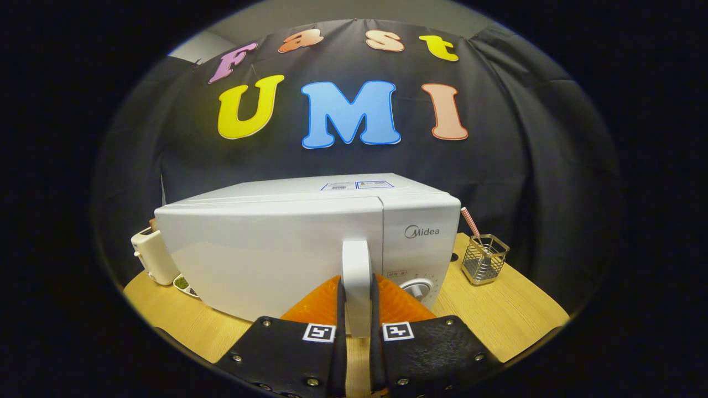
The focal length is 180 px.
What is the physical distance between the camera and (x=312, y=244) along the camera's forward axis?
0.14 m

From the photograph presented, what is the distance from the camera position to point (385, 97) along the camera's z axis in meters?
0.51

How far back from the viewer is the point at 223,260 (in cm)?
14.0

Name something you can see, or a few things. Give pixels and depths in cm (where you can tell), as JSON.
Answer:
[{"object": "table", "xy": [508, 315]}, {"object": "door handle", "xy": [356, 277], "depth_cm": 11.6}]

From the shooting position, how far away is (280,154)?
547 millimetres

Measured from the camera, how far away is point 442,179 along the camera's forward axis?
56.3 centimetres

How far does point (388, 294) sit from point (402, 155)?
529 mm

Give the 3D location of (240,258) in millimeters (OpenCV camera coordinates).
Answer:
(-112, 58, 139)

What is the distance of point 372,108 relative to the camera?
521mm

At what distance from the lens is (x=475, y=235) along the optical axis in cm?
34.8

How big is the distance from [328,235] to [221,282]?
16.0cm

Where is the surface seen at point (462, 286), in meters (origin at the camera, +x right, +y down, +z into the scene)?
(0.222, 0.199, 0.308)

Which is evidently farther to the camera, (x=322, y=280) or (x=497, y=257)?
(x=497, y=257)

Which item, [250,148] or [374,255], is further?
[250,148]

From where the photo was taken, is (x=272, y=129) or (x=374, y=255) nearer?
(x=374, y=255)

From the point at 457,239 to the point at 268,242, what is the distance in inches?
23.67

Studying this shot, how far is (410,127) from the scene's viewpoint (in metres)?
0.54

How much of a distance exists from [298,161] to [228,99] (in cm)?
50.9
